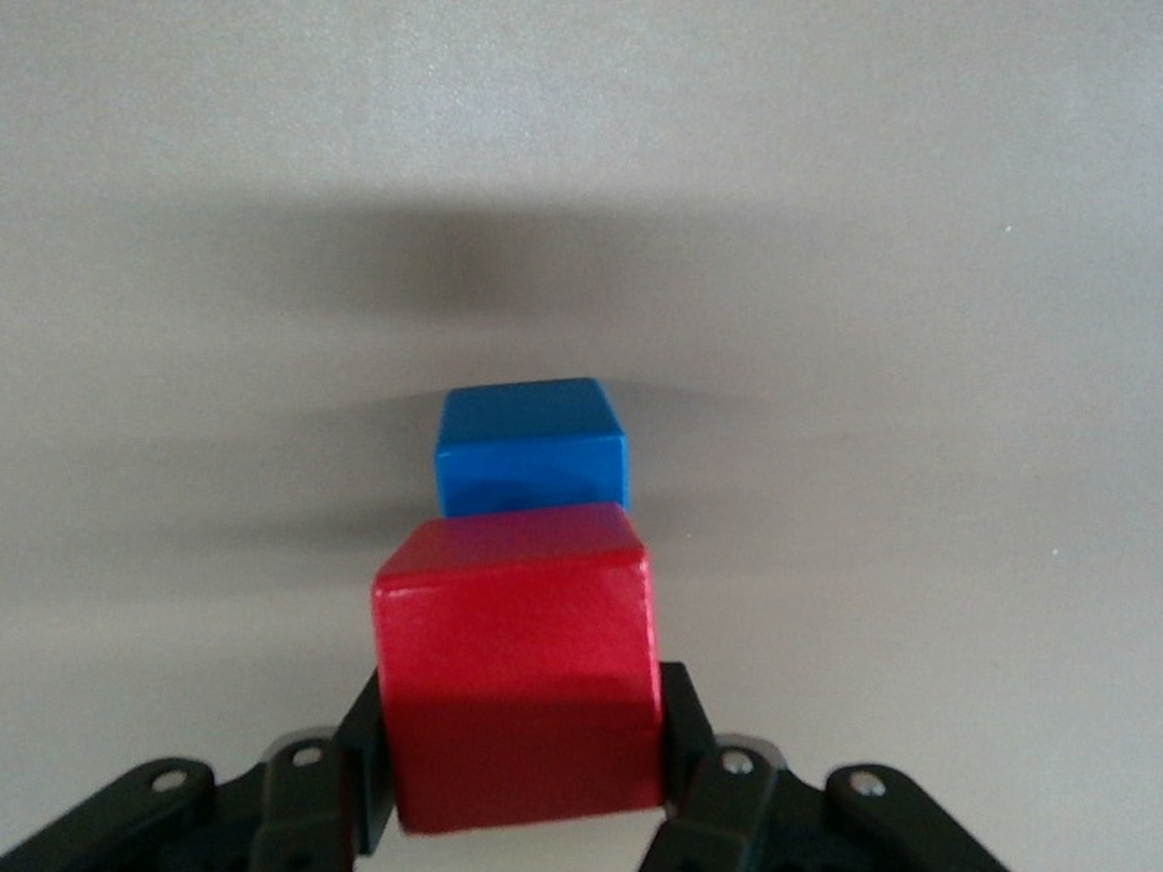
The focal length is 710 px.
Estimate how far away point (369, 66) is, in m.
0.18
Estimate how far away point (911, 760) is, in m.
0.31
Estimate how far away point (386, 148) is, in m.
0.19
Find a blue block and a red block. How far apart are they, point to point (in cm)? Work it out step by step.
Blue block: pixel (535, 444), depth ~ 18.1 cm
Red block: pixel (515, 616), depth ~ 12.6 cm
Difference in the image plane ~ 3.1 cm
Depth difference = 18.1 - 12.6 = 5.5 cm
Total distance = sqrt(difference in the image plane**2 + depth difference**2) = sqrt(3.1**2 + 5.5**2) = 6.3 cm
